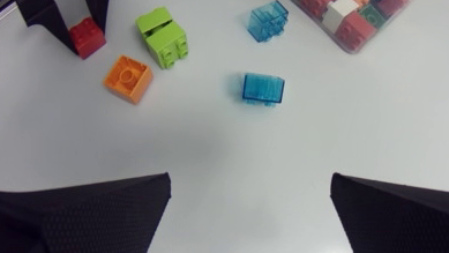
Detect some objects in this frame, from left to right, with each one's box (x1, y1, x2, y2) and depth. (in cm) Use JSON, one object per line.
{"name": "orange toy block", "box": [104, 55, 154, 104], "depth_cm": 21.6}
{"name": "lime green toy block", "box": [136, 7, 172, 42], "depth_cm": 21.3}
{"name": "lime green toy block", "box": [147, 22, 188, 69], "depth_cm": 20.9}
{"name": "blue translucent toy block", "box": [242, 73, 285, 106], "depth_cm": 20.5}
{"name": "blue translucent toy block", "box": [248, 0, 289, 43], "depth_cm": 23.1}
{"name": "lime green toy block", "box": [359, 5, 387, 29], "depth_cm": 20.5}

